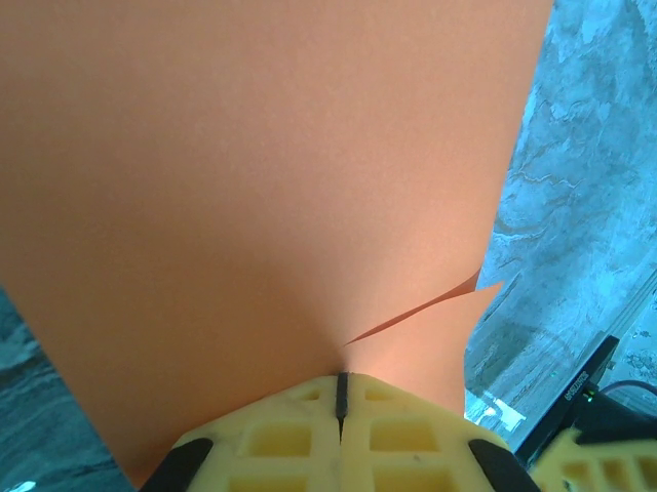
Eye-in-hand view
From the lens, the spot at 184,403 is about 6.4 centimetres away.
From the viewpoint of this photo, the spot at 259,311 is 6.4 centimetres away.
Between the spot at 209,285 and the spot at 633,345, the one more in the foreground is the spot at 209,285.
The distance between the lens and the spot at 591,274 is 24.0 centimetres.
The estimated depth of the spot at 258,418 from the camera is 6.9 centimetres.
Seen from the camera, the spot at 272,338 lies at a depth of 6.9 centimetres.
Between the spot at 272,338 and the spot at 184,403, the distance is 1.7 centimetres.
